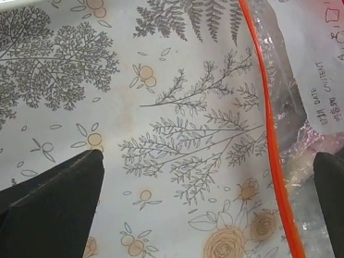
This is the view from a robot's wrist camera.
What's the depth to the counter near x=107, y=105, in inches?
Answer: 10.5 in.
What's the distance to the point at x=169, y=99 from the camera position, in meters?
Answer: 0.280 m.
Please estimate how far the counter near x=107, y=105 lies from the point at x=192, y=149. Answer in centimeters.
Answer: 7.5 cm.
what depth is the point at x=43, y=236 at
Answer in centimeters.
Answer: 10.4 cm.
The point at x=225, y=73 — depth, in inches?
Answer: 11.4 in.
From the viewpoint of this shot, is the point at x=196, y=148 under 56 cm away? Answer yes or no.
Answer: Yes.
